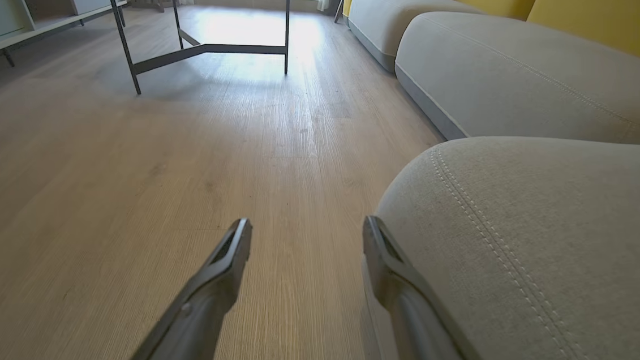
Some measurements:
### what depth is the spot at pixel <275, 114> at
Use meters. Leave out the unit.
1.066

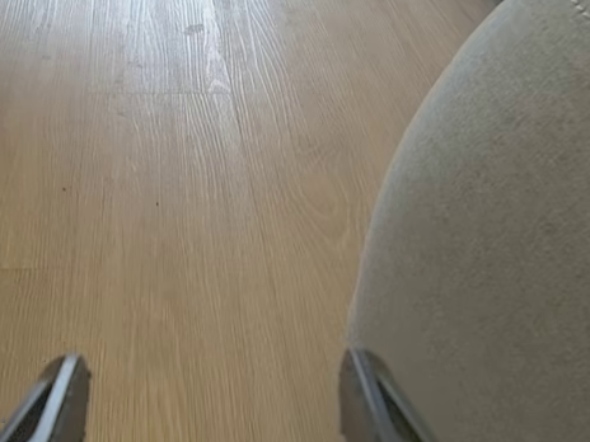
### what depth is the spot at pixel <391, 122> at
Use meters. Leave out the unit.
0.762

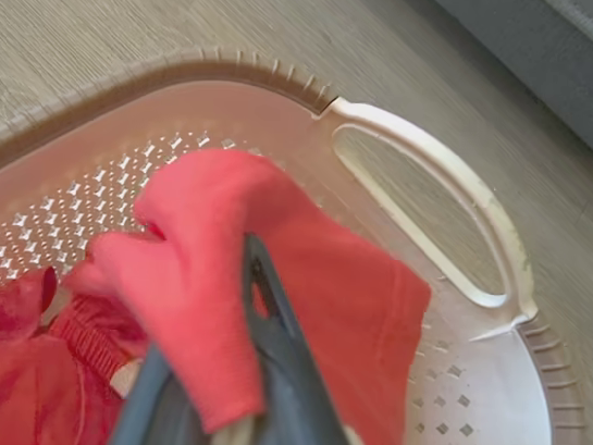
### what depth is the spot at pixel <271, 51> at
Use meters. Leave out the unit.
0.402

